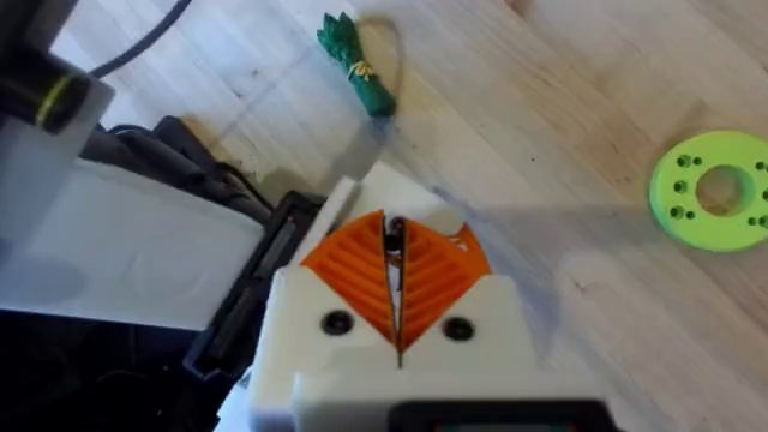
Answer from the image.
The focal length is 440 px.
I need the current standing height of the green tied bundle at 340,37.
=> 2.6cm.
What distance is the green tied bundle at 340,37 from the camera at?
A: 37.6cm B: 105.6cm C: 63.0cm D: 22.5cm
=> A
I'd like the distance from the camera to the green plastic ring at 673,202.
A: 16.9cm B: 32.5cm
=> B
